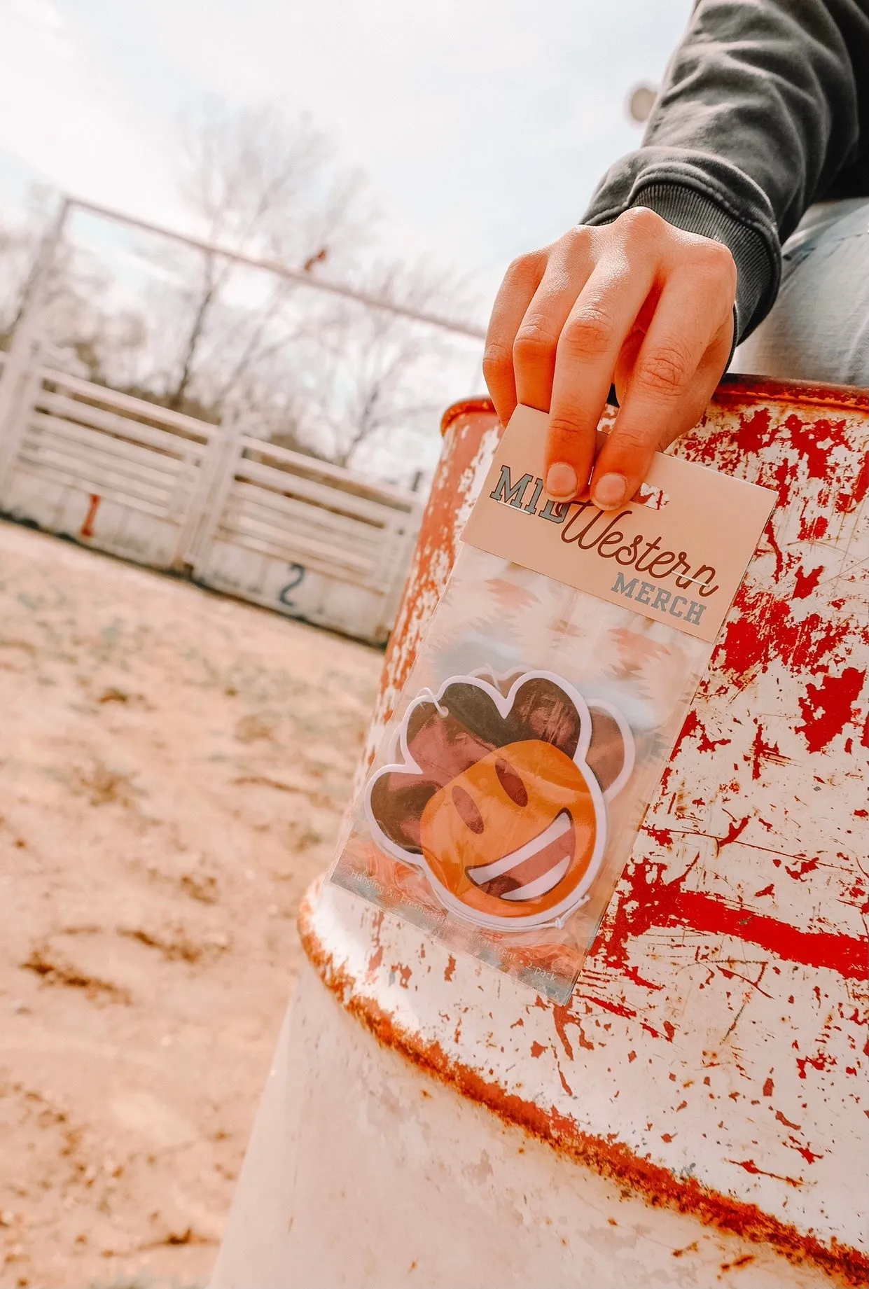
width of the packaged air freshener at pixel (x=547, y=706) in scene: 0.089 m
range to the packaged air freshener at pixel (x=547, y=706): 0.317 m
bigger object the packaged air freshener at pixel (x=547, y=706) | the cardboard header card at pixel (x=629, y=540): the packaged air freshener
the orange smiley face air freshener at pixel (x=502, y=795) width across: 0.078 m
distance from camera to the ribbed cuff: 0.360 m
